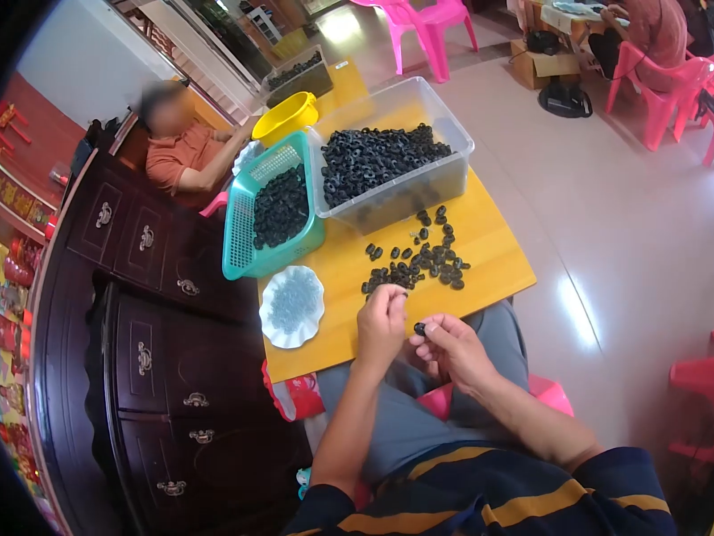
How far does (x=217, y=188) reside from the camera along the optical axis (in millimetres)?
991

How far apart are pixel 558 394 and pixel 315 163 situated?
2.027 feet

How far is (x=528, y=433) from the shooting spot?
0.270 meters

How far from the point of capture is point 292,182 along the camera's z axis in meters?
0.744

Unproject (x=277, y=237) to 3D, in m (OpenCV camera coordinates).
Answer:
(-0.210, -0.079, 0.701)

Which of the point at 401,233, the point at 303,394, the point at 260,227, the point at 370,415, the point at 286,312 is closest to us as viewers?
the point at 370,415

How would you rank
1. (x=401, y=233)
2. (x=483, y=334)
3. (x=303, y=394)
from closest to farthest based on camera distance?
(x=483, y=334), (x=401, y=233), (x=303, y=394)

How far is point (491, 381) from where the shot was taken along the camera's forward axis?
0.305 metres

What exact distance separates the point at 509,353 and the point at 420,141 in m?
0.509

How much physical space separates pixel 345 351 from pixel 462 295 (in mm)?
258

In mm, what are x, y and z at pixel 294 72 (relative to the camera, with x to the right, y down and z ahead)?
(-291, -818, 932)

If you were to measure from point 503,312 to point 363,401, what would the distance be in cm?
30.7

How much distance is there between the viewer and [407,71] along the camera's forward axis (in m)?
1.497

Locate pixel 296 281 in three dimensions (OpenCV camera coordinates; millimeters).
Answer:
(-137, 31, 613)

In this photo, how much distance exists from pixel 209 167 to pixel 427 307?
93.1 cm

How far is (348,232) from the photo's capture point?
617 mm

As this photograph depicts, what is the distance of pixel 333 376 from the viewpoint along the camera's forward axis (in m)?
0.579

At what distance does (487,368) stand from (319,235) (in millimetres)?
448

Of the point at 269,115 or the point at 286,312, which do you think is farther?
the point at 269,115

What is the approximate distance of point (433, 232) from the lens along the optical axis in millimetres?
517

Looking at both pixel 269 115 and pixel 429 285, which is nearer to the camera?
pixel 429 285

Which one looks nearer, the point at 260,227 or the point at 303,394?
the point at 260,227

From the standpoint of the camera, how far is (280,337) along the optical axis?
58.6 centimetres
